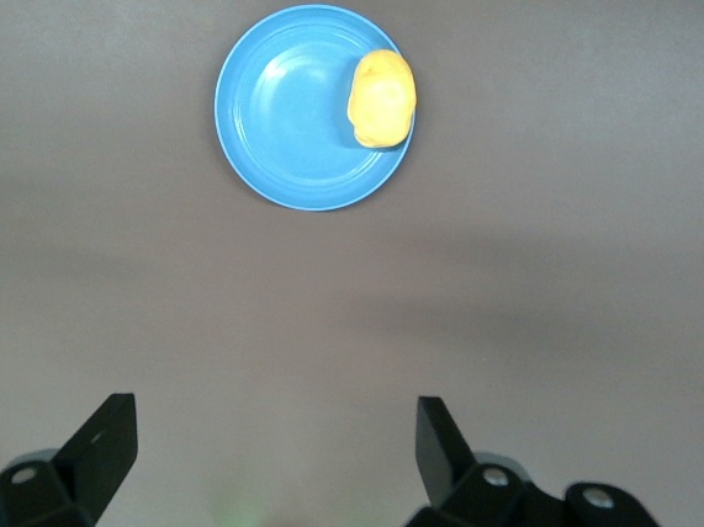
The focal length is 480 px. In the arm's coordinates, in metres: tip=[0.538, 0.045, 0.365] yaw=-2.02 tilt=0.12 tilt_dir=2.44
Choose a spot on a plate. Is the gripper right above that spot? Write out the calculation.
Plate: pixel (286, 115)
Going straight down, the gripper lands at: (308, 211)
Error right in the image ≈ -0.021 m
Error up in the image ≈ 0.103 m
Image right, in the arm's axes = (cos(yaw), sin(yaw)) = (cos(-2.02), sin(-2.02)) = (-0.434, -0.901)
Image up, in the arm's axes = (-sin(yaw), cos(yaw)) = (0.901, -0.434)
Move = error right × image right + error up × image up = -0.021 × (-0.434, -0.901) + 0.103 × (0.901, -0.434) = (0.102, -0.026) m
Goal = tip + move = (0.538, 0.045) + (0.102, -0.026) = (0.640, 0.019) m
Length of the move = √(0.102² + (-0.026)²) = 0.105 m
Lined up (within 0.02 m)? 0.105 ≥ 0.02, so no
